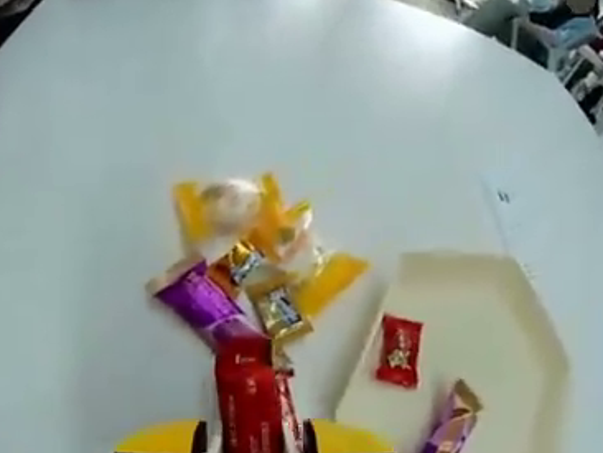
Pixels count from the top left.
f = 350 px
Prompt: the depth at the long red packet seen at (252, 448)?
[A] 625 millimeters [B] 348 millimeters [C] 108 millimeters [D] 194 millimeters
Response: C

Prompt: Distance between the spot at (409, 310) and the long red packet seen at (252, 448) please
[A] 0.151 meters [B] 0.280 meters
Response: A

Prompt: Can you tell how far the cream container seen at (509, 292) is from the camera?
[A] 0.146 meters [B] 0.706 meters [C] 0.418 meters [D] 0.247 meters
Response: D

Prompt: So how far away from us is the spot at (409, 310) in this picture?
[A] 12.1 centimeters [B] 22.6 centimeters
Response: B

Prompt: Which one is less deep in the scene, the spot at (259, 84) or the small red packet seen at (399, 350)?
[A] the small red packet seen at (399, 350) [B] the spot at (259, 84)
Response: A

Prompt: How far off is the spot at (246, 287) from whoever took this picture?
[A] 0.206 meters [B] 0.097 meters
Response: A

